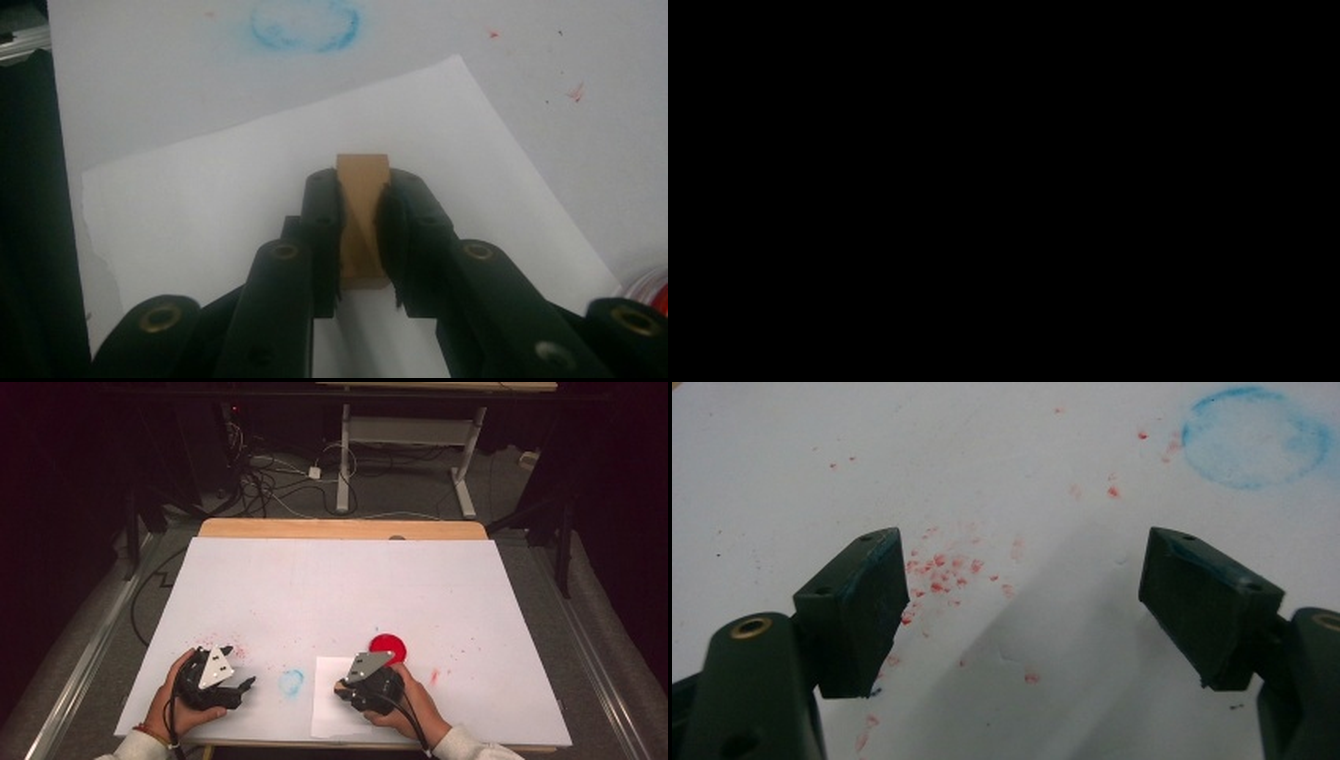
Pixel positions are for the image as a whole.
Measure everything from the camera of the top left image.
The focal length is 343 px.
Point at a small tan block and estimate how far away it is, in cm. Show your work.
Pixel: (363, 212)
Edge pixels: (363, 154), (363, 287)
Span in the image = 287 - 154 = 133 px
Actual span ≈ 3.8 cm
Distance = focal length * actual span / span in the image = 343 * 3.8 / 133 = 9.8 cm
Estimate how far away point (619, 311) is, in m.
0.060
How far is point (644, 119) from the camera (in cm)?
13.7
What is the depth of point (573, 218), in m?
0.119
